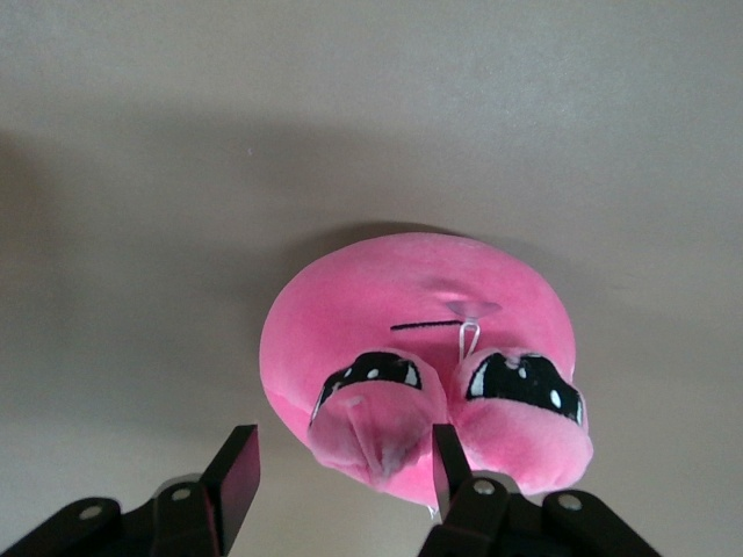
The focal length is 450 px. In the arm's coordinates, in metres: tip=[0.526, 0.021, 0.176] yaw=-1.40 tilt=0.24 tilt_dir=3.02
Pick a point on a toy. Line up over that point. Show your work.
Toy: pixel (406, 333)
Where the gripper would land: (344, 443)
Offset right in the image ≈ 0.023 m
Offset up in the image ≈ 0.016 m
Image right, in the arm's axes = (cos(yaw), sin(yaw)) = (cos(-1.40), sin(-1.40)) = (0.170, -0.985)
Image up, in the arm's axes = (-sin(yaw), cos(yaw)) = (0.985, 0.170)
Move = offset right × image right + offset up × image up = 0.023 × (0.170, -0.985) + 0.016 × (0.985, 0.170) = (0.020, -0.020) m
New position = tip + move = (0.526, 0.021) + (0.020, -0.020) = (0.546, 0.001) m
Length of the move = √(0.020² + (-0.020)²) = 0.028 m
Lined up already (within 0.02 m)? 0.028 ≥ 0.02, so no
